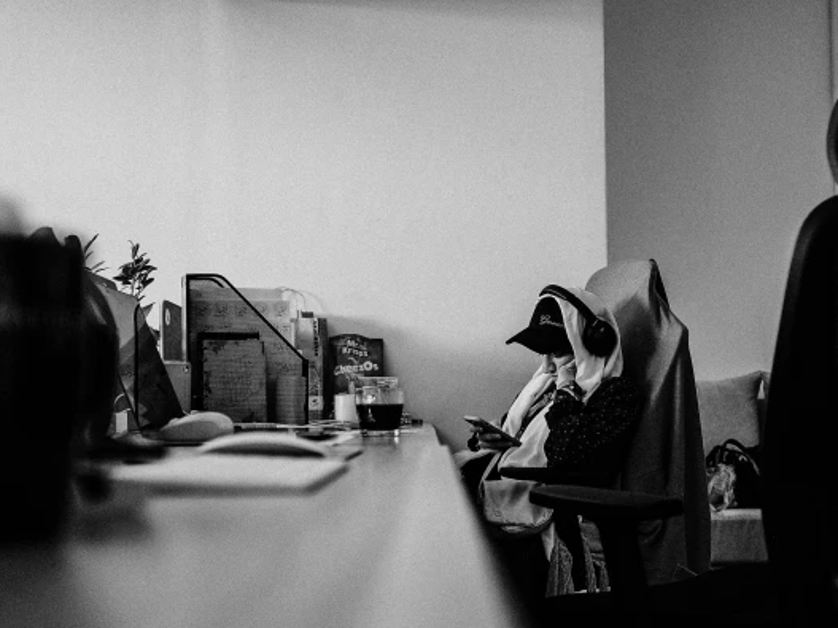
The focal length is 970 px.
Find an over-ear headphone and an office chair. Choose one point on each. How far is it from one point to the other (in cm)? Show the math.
Over-ear headphone: pixel (592, 323), depth ≈ 244.7 cm
Office chair: pixel (818, 452), depth ≈ 125.8 cm
Offset in the image plane ≈ 30.2 cm
Depth offset = 244.7 - 125.8 = 118.9 cm
Straight-line distance = sqrt(offset in the image plane^2 + depth offset^2) = sqrt(30.2^2 + 118.9^2) = 122.7 cm
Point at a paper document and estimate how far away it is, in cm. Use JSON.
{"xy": [228, 474], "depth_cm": 99.9}
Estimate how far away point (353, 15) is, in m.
3.669
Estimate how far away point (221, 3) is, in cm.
361.9
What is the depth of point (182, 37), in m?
3.623
